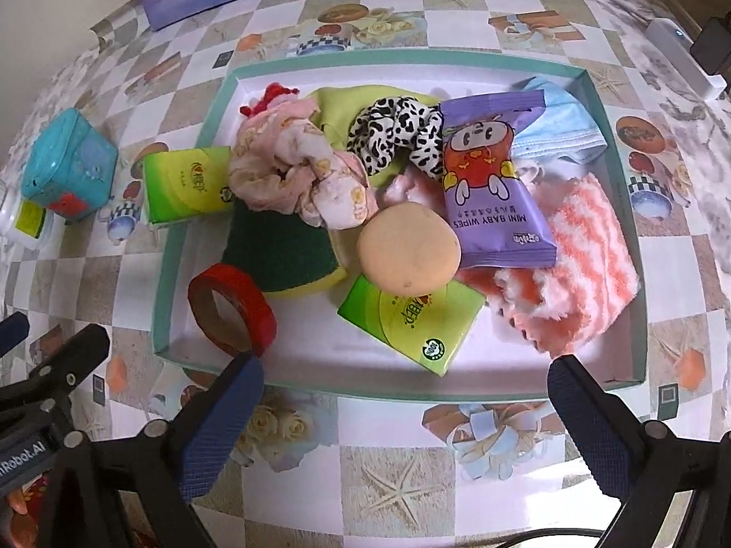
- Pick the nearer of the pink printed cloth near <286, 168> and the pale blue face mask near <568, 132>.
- the pink printed cloth
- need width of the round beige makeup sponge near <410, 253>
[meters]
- 0.049 meters
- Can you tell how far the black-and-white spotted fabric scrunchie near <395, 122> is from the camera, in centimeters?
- 17.8 centimeters
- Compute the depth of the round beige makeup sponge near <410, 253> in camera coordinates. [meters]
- 0.164 meters
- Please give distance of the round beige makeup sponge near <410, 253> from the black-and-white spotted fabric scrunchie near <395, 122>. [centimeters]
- 7.4 centimeters
